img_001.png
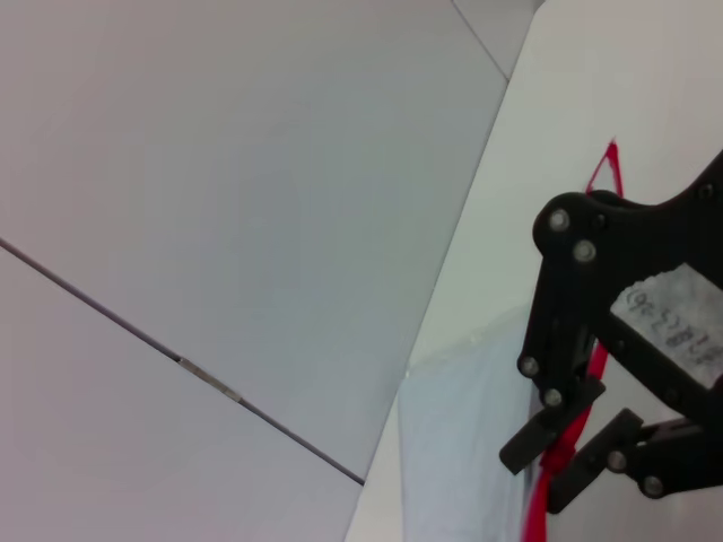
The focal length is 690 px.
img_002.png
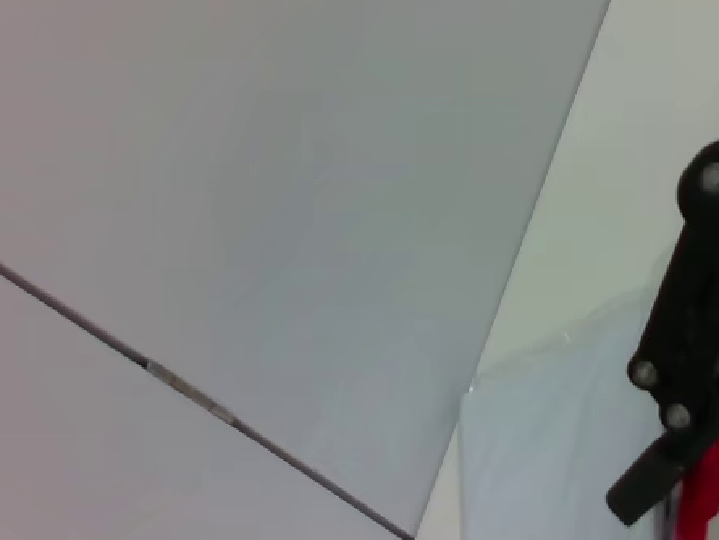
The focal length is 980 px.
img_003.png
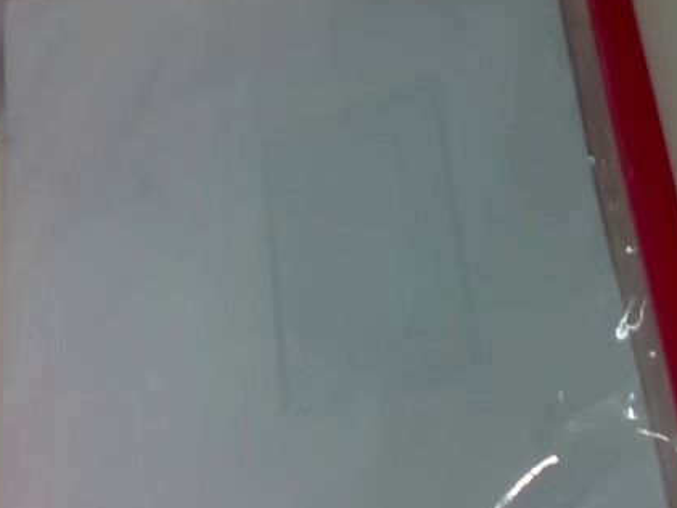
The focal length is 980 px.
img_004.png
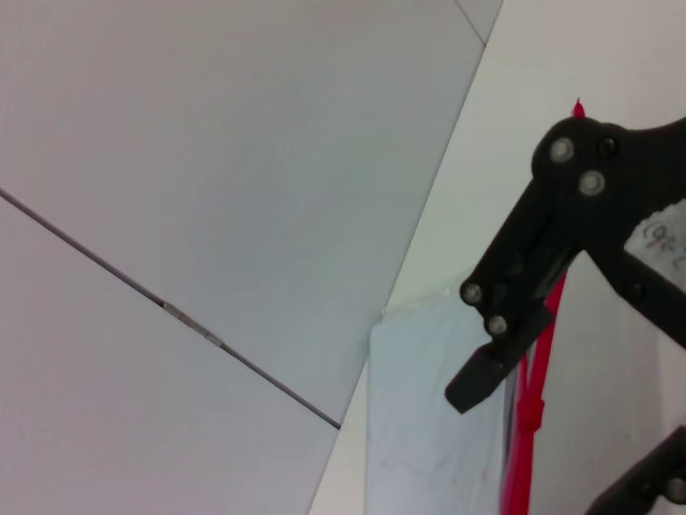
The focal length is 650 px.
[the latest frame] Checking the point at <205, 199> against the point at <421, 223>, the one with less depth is the point at <205, 199>.
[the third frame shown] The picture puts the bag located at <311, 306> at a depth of 11.4 inches.
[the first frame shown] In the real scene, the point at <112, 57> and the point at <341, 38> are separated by 7.3 inches, point to point.
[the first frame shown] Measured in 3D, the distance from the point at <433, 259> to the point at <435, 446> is 6.5 inches.
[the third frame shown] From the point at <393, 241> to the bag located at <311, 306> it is 1.2 inches.
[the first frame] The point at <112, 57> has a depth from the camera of 14.7 inches.
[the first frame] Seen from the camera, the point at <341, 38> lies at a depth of 19.8 inches.
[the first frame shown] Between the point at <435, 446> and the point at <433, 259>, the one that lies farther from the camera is the point at <433, 259>.
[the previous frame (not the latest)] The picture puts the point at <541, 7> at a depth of 10.9 inches.
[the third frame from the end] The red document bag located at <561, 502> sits 16.9 inches from the camera.
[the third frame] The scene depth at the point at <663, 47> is 10.3 inches.
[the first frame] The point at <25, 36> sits 13.4 inches from the camera.
